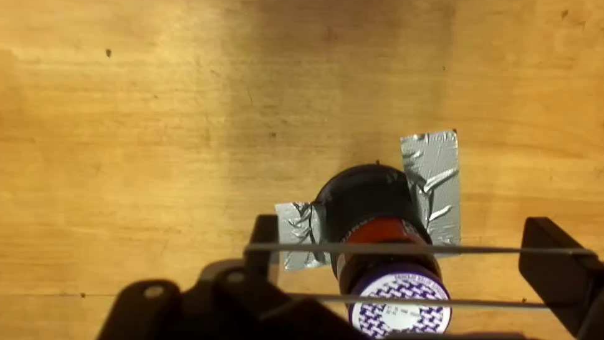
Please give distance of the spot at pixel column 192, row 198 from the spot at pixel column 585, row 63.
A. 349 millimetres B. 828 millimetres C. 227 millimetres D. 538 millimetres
A
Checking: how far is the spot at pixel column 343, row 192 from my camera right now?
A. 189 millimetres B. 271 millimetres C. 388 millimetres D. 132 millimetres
C
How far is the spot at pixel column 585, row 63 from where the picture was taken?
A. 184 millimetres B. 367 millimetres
B
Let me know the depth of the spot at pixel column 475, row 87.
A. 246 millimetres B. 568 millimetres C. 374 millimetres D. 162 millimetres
C
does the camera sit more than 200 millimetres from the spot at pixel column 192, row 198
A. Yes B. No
A
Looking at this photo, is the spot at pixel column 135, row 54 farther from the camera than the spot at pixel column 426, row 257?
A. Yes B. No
A
